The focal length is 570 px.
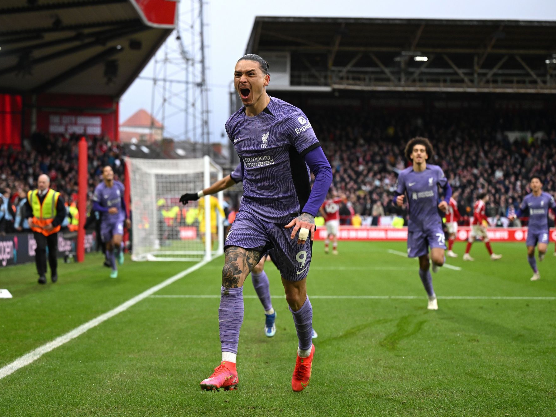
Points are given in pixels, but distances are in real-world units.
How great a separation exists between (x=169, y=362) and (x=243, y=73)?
101 inches

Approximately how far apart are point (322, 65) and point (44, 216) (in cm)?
3305

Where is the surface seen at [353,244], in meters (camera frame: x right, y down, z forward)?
(3.67, 1.73, 27.45)

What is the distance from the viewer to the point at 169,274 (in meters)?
13.1

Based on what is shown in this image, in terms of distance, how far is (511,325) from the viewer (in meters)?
6.61

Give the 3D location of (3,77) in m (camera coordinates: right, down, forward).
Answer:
(-16.12, -7.69, 33.47)

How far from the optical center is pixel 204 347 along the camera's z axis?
5.51 meters

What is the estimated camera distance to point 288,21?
3549cm

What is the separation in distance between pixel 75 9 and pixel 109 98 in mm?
17319

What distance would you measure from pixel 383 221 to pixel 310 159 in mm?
28836

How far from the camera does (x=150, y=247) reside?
18.6m

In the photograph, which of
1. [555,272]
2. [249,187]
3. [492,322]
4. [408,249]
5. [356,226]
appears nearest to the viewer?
[249,187]

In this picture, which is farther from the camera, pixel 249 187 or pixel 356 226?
pixel 356 226

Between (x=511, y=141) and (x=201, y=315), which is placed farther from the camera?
(x=511, y=141)

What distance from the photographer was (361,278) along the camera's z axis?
12.4 metres

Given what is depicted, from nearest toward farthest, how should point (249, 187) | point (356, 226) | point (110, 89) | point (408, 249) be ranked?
point (249, 187) → point (408, 249) → point (356, 226) → point (110, 89)

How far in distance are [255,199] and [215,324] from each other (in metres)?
3.17

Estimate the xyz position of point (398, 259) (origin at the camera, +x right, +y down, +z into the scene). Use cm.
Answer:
(384, 161, 1801)

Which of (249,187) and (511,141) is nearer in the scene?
(249,187)

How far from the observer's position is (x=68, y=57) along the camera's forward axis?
3167cm

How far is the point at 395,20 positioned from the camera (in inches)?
1375

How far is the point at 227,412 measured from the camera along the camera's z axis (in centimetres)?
355

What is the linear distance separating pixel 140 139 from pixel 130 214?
59.8m
